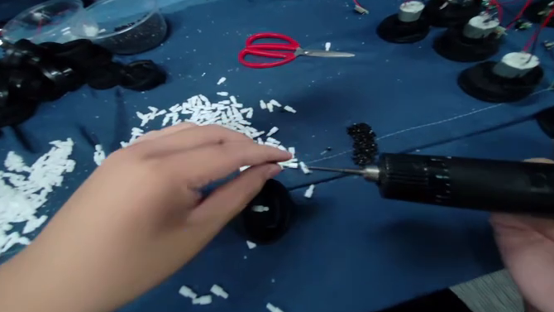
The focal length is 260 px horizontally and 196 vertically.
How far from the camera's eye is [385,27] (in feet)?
0.96

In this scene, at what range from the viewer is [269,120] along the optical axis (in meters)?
0.28

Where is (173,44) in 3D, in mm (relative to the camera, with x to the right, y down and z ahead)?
(-159, -222, 347)

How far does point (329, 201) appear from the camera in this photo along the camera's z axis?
0.24 m

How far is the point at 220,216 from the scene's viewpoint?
155 millimetres

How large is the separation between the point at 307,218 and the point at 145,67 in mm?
310

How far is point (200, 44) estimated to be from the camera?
34.0 cm

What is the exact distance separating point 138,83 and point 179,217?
0.888ft

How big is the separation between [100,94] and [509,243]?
1.484 ft

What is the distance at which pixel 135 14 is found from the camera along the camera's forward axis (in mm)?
392

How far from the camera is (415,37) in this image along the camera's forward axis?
291mm

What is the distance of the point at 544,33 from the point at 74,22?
27.32 inches

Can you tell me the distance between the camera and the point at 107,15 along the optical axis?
1.300 ft

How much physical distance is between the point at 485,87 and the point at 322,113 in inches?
6.19

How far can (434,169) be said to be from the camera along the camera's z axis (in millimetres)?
148

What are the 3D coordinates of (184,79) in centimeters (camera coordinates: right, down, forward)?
(-12.4, -13.3, 31.8)

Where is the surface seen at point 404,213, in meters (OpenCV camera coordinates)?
(0.099, 0.056, 0.232)
